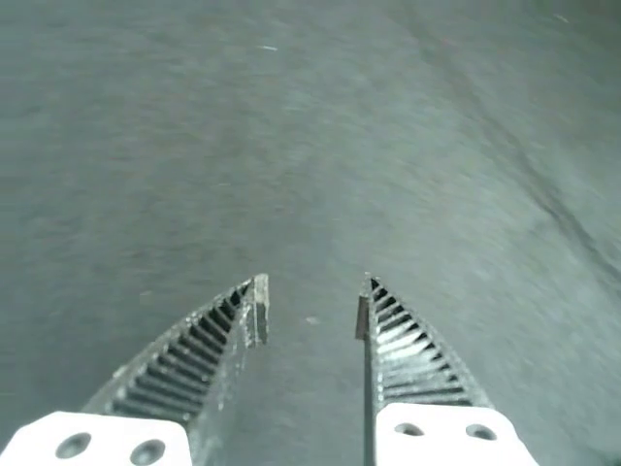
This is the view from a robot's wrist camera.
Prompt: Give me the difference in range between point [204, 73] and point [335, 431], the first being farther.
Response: about 0.040 metres

